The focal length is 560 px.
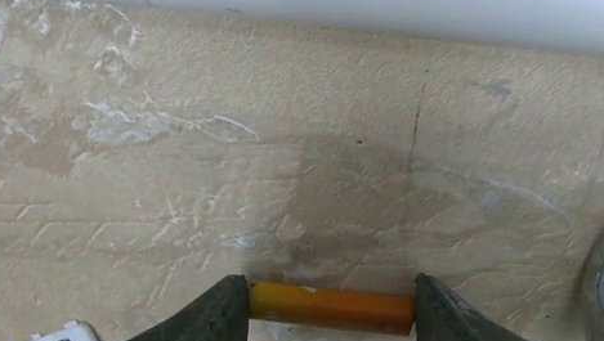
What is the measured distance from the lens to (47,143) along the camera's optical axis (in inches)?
5.90

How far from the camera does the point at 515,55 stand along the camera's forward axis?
12.7 cm

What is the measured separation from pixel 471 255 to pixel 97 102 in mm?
104

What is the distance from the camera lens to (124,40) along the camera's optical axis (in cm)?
13.9

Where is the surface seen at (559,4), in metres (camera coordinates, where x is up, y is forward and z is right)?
(0.030, 0.099, 0.047)

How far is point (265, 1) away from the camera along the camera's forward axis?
11.0cm

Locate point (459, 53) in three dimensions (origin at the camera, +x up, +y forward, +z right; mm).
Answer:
(27, 129, 37)

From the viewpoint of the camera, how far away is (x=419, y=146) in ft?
0.448

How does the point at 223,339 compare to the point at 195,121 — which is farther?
the point at 195,121

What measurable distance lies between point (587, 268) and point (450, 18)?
7.7 cm

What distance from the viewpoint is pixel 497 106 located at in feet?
0.430

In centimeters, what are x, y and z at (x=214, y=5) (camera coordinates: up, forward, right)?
(3.3, 11.4, -1.7)

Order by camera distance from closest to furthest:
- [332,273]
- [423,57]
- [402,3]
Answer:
[402,3]
[423,57]
[332,273]

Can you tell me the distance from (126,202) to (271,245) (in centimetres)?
4.0

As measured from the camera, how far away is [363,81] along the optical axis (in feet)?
0.439

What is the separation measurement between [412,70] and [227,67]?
44 millimetres

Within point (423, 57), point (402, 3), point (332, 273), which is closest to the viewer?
point (402, 3)

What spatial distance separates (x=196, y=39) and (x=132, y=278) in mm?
70

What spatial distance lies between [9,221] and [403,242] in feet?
0.356

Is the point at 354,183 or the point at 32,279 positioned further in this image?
the point at 32,279

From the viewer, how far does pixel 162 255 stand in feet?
0.511

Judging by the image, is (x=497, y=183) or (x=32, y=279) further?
(x=32, y=279)

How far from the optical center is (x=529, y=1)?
10.0cm
